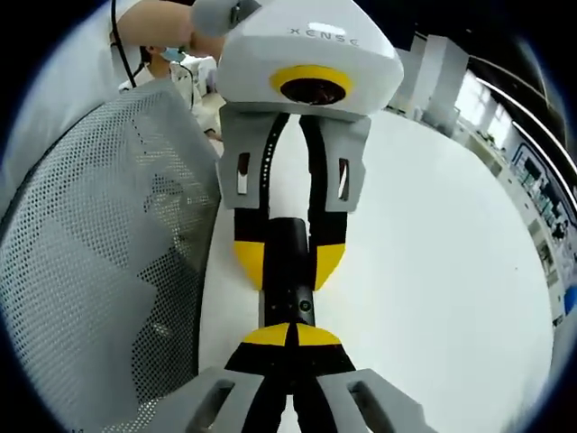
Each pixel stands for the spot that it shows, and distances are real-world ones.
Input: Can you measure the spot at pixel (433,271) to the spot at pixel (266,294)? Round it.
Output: Close to 21 centimetres.
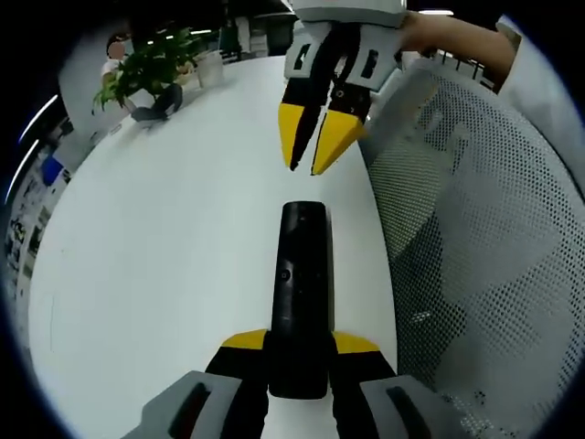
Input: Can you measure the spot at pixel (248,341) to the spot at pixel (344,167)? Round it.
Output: Close to 21 centimetres.
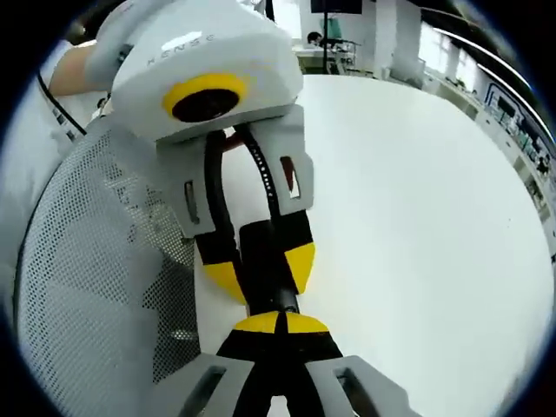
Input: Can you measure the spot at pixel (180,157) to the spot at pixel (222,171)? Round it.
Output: Close to 16 centimetres.
